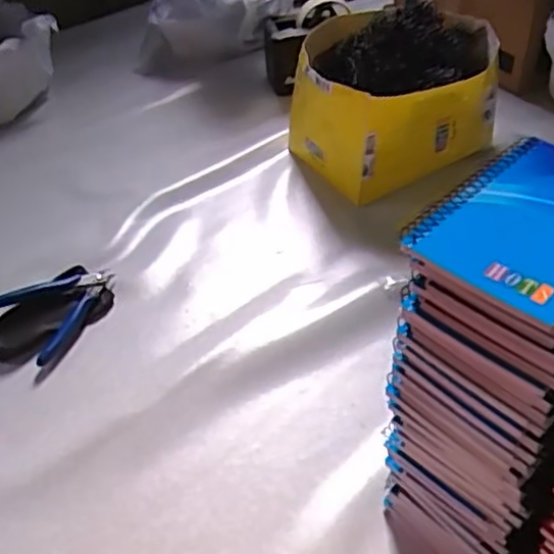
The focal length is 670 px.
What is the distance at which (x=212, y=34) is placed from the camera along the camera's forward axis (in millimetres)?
946

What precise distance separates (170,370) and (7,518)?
0.17 metres

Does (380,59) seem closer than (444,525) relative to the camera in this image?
No

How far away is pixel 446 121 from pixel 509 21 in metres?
0.23

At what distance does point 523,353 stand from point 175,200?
53.3cm

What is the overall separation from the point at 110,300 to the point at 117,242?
86 mm

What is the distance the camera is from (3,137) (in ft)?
2.90

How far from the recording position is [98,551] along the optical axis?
1.652ft

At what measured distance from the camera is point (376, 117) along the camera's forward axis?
70.8 cm

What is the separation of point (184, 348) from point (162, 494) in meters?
0.14

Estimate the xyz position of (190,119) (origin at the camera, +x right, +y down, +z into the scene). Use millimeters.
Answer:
(-117, -212, 895)

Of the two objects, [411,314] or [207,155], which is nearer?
[411,314]

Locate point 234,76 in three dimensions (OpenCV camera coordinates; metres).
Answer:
(-0.064, -0.301, 0.989)

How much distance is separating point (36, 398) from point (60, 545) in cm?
14.0

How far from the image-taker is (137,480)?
0.54 m

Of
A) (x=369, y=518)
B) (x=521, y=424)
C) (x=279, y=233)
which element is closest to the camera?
(x=521, y=424)

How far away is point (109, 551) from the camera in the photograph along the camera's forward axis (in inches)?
19.83

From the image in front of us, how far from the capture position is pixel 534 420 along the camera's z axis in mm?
325

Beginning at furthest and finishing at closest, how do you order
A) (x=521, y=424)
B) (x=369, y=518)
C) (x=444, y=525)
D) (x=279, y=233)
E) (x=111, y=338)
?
1. (x=279, y=233)
2. (x=111, y=338)
3. (x=369, y=518)
4. (x=444, y=525)
5. (x=521, y=424)

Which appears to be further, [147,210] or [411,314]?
[147,210]

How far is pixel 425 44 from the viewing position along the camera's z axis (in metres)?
0.73

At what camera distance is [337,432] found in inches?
22.25

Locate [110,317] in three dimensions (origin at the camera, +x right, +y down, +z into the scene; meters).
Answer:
(-0.162, 0.039, 0.667)
